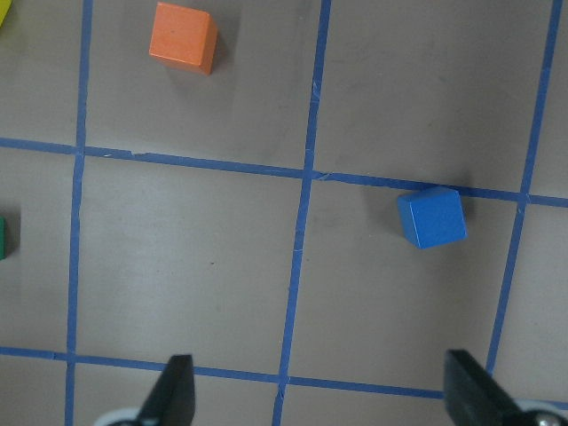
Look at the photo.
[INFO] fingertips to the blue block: 27.5 cm.
